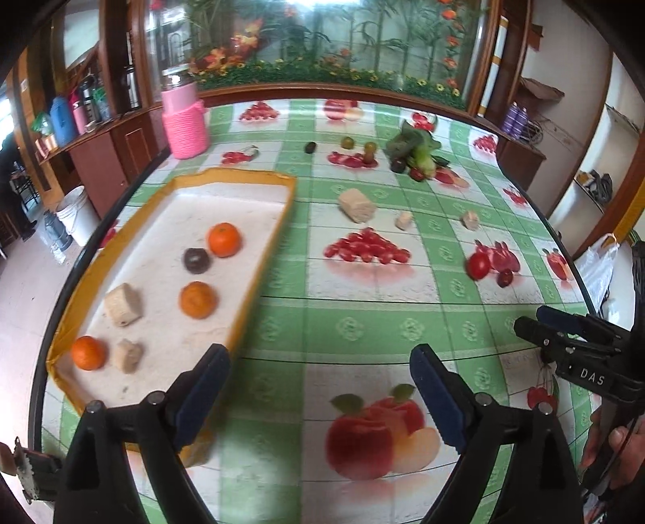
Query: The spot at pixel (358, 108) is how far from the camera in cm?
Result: 45.7
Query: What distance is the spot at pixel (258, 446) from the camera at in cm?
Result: 14.4
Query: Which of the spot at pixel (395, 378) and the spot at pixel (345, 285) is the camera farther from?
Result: spot at pixel (345, 285)
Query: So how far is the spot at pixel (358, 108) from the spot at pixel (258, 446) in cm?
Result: 60.4
